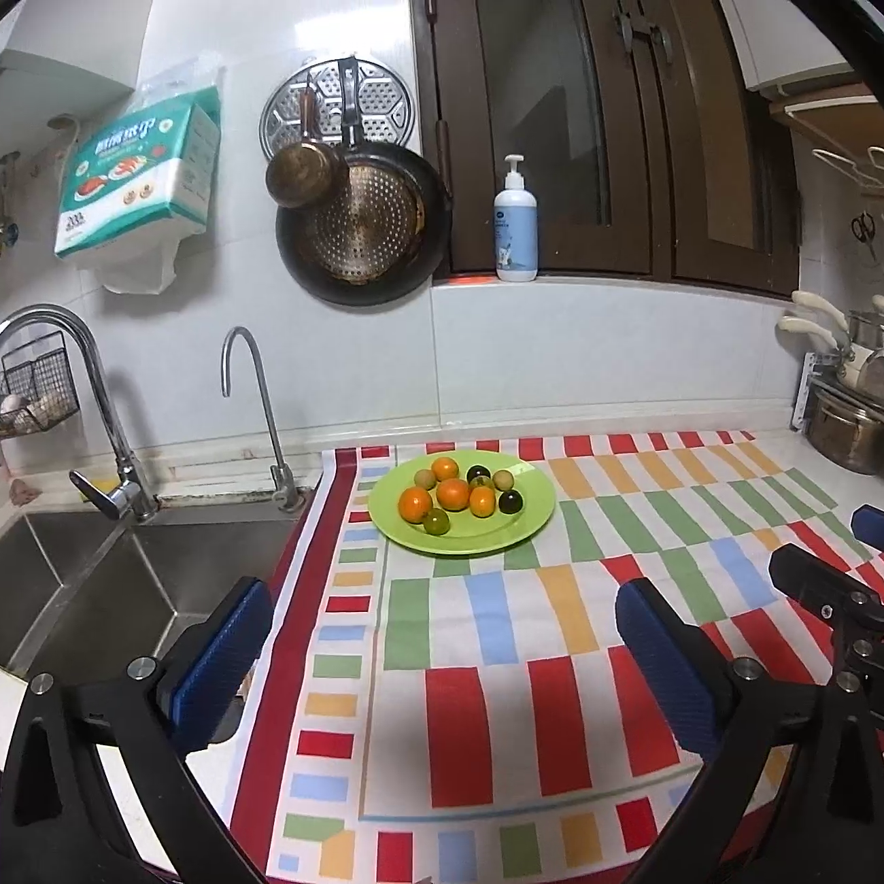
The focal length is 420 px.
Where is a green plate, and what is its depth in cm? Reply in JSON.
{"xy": [473, 535], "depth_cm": 44.4}
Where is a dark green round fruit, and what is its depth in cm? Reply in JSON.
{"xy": [511, 502], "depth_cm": 46.7}
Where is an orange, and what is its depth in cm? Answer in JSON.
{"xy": [454, 489], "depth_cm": 47.2}
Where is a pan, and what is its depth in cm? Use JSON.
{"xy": [375, 241], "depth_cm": 45.4}
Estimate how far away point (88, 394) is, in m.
0.545
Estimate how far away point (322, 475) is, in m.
0.601
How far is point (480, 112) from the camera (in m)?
0.461
